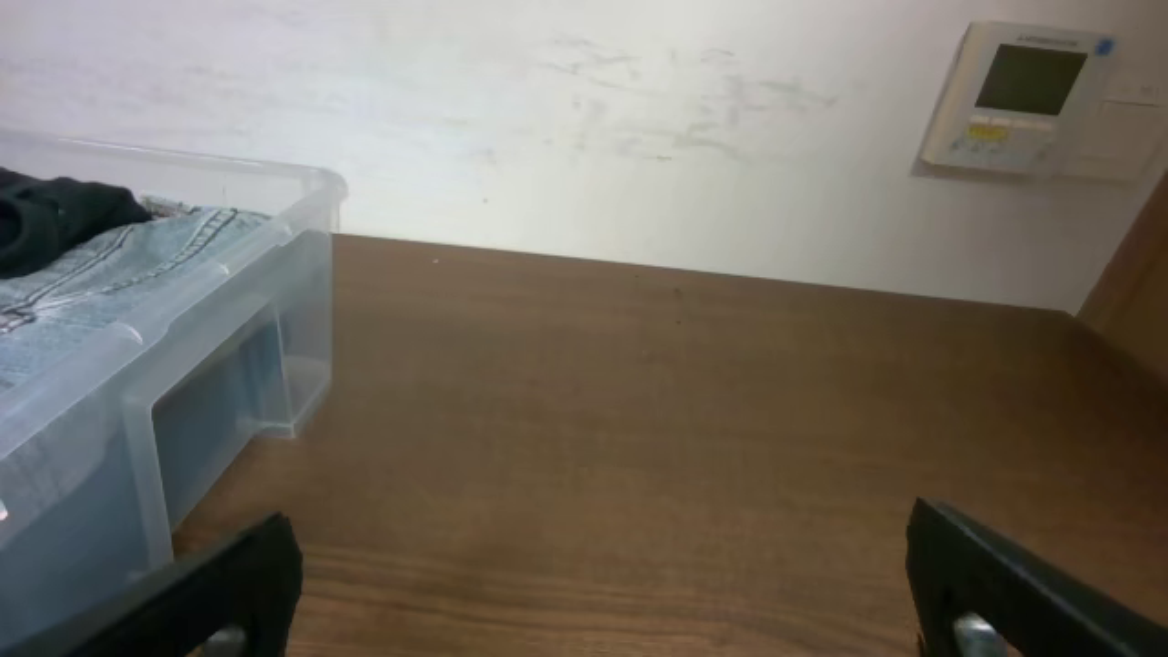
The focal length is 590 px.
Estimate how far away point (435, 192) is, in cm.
60.0
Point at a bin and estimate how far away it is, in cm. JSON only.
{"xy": [276, 329], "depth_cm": 30.3}
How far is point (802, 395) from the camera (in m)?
0.447
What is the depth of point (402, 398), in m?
0.389
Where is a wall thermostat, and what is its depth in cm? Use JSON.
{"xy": [1032, 95], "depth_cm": 53.1}
